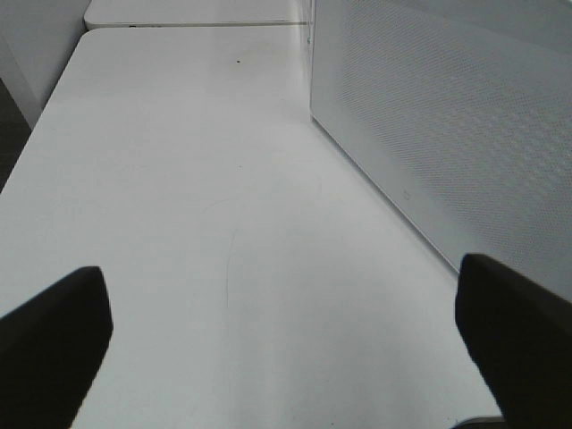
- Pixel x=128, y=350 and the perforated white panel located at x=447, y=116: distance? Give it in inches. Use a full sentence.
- The 3D distance between pixel x=128, y=350 and the perforated white panel located at x=447, y=116 comes to 12.3 in.
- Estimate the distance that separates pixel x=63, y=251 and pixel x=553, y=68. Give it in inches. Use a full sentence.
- As the crow flies, pixel x=63, y=251 to pixel x=553, y=68 is 16.5 in.
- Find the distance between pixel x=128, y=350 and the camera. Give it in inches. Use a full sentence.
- Along the camera's viewing axis, pixel x=128, y=350 is 14.1 in out.
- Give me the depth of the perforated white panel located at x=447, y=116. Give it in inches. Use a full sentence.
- The estimated depth of the perforated white panel located at x=447, y=116 from the camera is 13.3 in.
